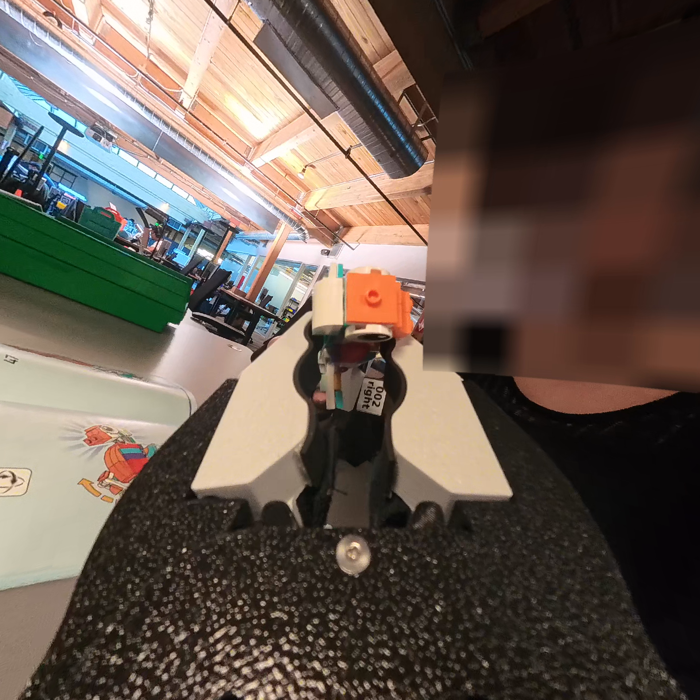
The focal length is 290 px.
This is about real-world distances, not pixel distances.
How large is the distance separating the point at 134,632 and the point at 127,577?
0.037 feet

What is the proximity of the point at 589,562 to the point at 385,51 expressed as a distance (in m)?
3.902

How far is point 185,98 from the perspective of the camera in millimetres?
4376

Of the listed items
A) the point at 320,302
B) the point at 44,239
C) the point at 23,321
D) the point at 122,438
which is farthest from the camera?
the point at 44,239

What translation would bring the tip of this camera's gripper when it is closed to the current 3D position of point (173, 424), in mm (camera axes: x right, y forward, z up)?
(-152, 101, -80)

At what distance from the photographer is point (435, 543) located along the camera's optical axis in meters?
0.051

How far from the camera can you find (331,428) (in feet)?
0.837

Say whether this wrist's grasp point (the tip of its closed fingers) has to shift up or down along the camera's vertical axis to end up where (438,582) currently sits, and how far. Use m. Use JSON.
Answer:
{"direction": "down", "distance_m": 0.052}

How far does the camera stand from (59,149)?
4797mm

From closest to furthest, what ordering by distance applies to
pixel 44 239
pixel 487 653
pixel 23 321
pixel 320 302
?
1. pixel 487 653
2. pixel 320 302
3. pixel 23 321
4. pixel 44 239

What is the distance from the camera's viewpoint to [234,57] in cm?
368.1

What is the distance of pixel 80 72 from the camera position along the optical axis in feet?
14.167

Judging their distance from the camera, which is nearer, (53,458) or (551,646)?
(551,646)

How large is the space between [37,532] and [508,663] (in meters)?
0.179

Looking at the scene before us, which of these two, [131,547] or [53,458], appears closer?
[131,547]

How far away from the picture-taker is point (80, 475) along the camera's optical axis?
0.156 m

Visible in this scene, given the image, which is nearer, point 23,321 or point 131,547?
point 131,547

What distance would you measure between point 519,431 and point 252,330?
472.8cm

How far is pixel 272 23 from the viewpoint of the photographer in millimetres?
1984

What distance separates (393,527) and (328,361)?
0.198 meters

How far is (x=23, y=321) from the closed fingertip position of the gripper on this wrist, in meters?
0.376

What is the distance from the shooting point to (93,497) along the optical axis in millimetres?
150

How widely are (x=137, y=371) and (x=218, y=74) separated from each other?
5.695 meters

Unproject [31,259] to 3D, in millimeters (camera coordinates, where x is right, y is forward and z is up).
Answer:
(-455, 420, 130)

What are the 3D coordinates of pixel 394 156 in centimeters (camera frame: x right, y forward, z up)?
(40.8, 270.2, 177.9)

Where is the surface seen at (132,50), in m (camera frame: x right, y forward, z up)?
(-3.264, 4.408, 4.490)

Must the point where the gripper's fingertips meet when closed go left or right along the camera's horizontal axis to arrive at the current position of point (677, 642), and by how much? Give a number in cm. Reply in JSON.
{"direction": "right", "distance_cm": 21.0}
